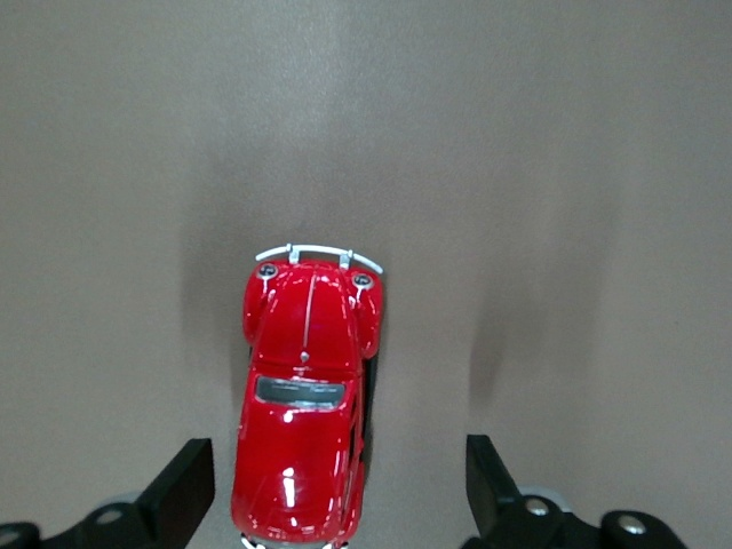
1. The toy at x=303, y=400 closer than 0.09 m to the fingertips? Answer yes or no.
yes
